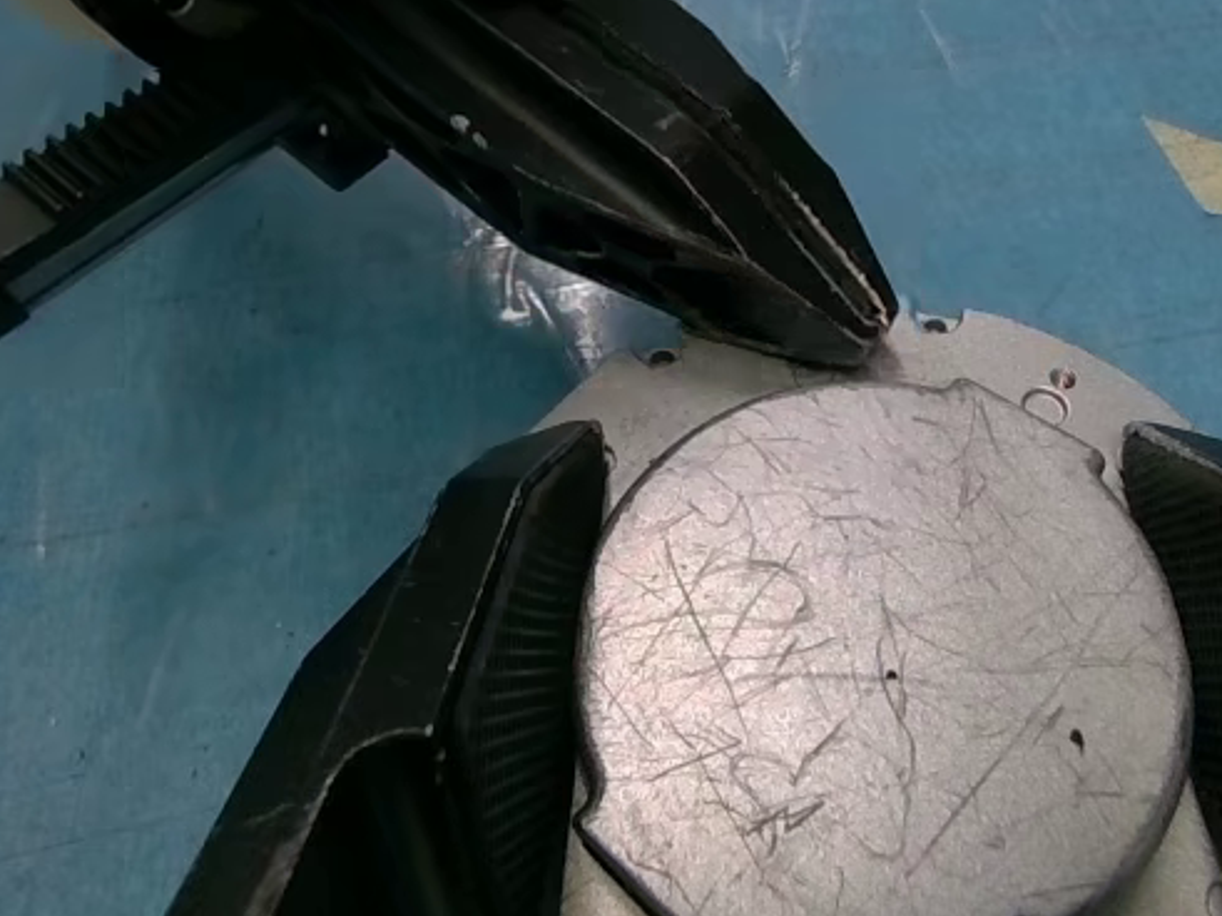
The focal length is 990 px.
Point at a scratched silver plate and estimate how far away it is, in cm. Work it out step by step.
Location: (887, 660)
Edges: (583, 664), (1185, 664)
Span in pixels = 1185 − 583 = 602 px
Actual span ≈ 5.0 cm
Depth = focal length × actual span / span in pixels = 990 × 5.0 / 602 = 8.2 cm
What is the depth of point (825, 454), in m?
0.094
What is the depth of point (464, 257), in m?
0.173
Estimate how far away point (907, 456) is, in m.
0.094
